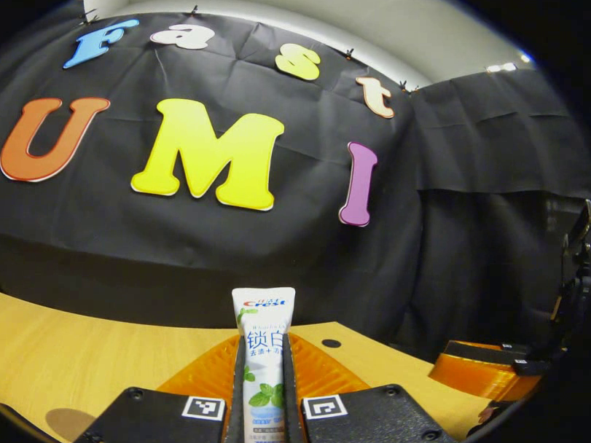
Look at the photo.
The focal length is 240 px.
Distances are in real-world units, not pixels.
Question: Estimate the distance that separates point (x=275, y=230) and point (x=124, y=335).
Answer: 442mm

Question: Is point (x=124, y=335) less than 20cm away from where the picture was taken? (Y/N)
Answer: N

